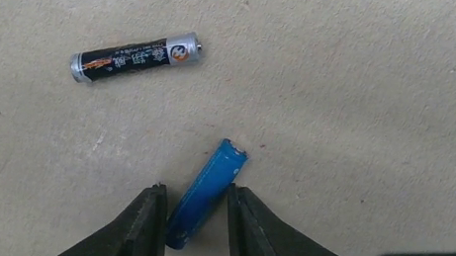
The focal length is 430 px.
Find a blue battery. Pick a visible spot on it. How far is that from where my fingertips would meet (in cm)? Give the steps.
Where the fingertips would meet: at (197, 193), depth: about 14.8 cm
Blue battery: at (217, 176), depth: about 14.7 cm
Ahead = object depth - fingertip depth = 14.7 - 14.8 = -0.1 cm
Right of the fingertips: about 0.7 cm
Down from the fingertips: about -0.6 cm
Distance = sqrt(ahead^2 + right^2 + down^2) = sqrt((-0.1)^2 + 0.7^2 + (-0.6)^2) = 0.9 cm
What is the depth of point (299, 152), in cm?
14.8
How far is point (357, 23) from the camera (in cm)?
13.8
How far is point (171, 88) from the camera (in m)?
0.148
